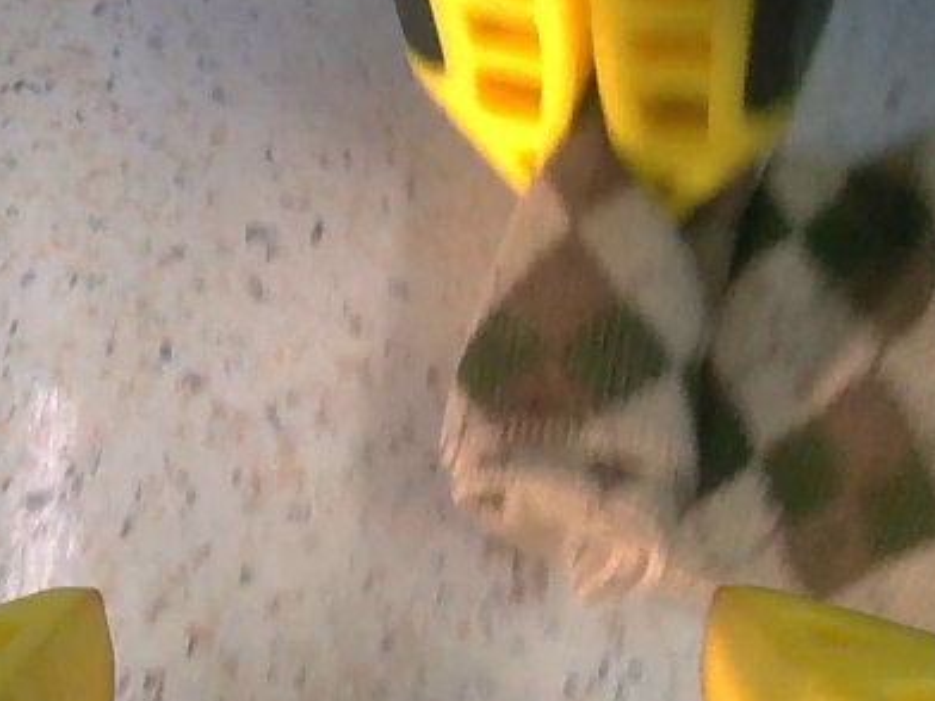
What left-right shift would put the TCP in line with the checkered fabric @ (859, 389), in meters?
right: 0.072 m
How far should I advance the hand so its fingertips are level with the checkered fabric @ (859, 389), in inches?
approx. 2.3 in
